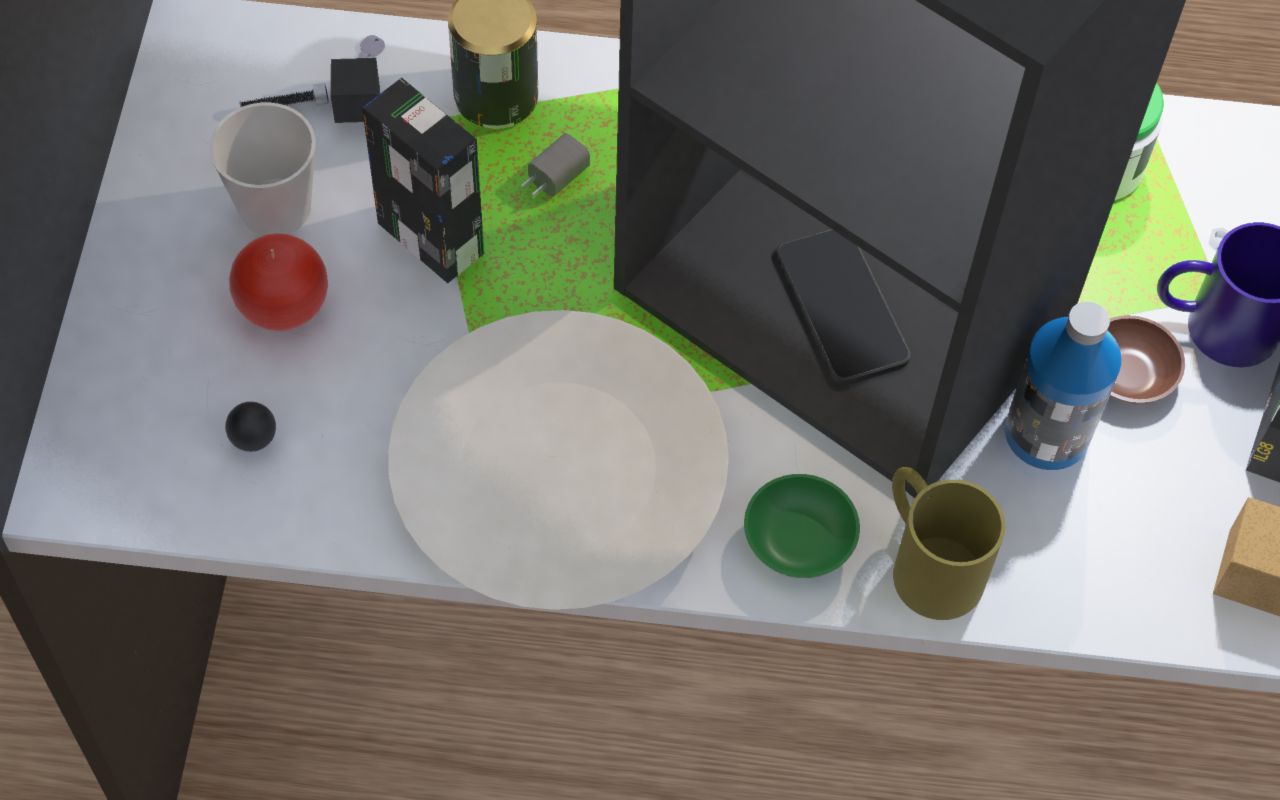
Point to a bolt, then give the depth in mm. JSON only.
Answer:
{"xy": [294, 98], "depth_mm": 1955}

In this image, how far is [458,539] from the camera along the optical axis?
1.745 metres

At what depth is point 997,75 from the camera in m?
1.645

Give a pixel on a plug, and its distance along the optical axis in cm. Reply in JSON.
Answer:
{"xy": [557, 165], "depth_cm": 190.5}

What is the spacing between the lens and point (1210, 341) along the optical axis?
1.842 metres

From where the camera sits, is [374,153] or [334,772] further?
[334,772]

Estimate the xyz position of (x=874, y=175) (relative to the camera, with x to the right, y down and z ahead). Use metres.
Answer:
(0.166, -0.159, 1.597)

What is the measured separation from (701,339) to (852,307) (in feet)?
0.418

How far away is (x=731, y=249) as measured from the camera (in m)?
1.887

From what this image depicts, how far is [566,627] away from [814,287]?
32.77 inches

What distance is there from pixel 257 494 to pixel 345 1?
4.583 feet

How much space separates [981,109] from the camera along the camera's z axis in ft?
5.344

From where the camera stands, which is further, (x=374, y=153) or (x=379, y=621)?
(x=379, y=621)

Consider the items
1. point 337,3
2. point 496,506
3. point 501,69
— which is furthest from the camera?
point 337,3

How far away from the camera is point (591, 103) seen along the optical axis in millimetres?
1974

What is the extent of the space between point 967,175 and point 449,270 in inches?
18.63

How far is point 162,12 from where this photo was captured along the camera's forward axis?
6.606 feet

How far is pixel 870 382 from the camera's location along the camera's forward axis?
1.826 metres

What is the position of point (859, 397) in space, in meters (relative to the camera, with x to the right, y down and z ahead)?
(0.177, -0.002, 1.818)
